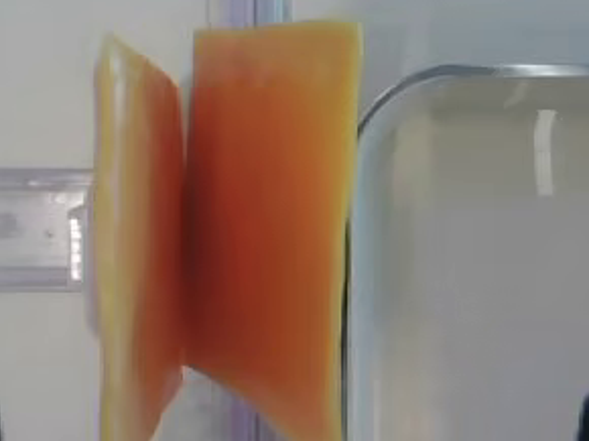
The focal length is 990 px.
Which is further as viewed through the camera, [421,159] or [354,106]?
[421,159]

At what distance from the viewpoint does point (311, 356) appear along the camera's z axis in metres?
0.204

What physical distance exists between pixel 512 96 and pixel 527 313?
0.201 ft

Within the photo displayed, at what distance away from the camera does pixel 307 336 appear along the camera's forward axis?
0.675 feet

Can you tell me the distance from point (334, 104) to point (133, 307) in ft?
0.184

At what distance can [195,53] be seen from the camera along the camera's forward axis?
0.858 feet

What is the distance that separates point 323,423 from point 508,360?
0.099m

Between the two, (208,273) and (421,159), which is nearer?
(208,273)

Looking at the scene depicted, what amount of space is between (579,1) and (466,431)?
0.408 ft

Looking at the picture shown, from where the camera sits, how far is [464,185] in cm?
27.9

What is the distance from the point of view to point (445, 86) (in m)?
0.273

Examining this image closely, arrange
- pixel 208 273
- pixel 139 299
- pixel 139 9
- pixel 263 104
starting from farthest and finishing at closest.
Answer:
1. pixel 139 9
2. pixel 208 273
3. pixel 263 104
4. pixel 139 299

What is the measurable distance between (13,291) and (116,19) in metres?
0.082

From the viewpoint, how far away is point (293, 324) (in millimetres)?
210

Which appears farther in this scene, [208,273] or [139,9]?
[139,9]

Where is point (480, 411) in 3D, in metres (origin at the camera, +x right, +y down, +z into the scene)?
(0.053, 0.054, 0.286)

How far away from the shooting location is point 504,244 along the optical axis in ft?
0.922

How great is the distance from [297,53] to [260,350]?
0.066 m

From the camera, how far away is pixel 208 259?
24.7cm

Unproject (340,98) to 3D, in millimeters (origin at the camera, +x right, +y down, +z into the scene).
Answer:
(9, -24, 196)

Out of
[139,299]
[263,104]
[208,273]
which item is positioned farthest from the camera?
[208,273]

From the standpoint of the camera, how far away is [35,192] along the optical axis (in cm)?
27.8

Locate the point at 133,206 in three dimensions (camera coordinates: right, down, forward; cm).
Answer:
(-3.1, -0.3, 18.8)
